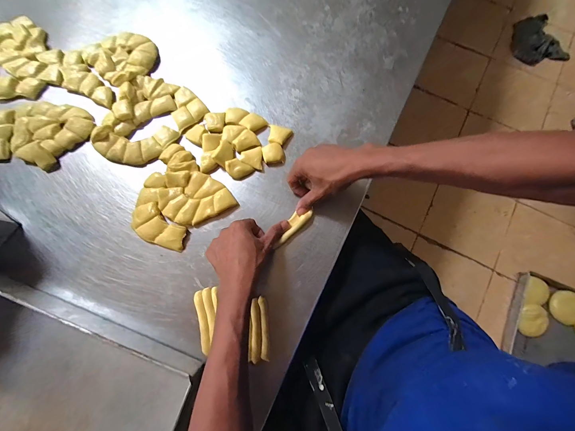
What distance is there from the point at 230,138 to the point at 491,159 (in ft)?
1.268

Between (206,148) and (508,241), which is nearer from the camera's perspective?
(206,148)

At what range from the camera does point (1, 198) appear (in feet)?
1.510

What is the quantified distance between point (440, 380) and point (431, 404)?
36mm

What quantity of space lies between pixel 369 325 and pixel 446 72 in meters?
1.922

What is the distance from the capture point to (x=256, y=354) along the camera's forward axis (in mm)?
383

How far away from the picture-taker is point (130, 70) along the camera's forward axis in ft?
1.597

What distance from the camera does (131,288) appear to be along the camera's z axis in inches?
16.56

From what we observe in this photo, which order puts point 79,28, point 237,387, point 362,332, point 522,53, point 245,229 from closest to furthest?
point 237,387 < point 245,229 < point 362,332 < point 79,28 < point 522,53

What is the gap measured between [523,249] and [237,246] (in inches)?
56.35

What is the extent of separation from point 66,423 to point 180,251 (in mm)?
297

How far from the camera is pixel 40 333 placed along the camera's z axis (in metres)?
0.391

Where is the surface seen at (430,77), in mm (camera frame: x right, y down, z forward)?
(996, -963, 1717)

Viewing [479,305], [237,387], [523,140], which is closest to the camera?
[523,140]

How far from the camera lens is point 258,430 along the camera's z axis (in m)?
0.377

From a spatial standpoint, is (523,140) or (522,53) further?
(522,53)

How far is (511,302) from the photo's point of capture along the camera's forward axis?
1.162 meters

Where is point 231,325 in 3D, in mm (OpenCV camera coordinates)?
(-69, 136, 305)

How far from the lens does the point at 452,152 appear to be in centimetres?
28.0

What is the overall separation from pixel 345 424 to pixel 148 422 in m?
0.298

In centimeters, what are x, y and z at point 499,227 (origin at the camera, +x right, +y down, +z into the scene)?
(101.2, 5.8, 118.0)

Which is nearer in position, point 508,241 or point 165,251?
point 165,251

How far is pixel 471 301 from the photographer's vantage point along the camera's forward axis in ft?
3.864
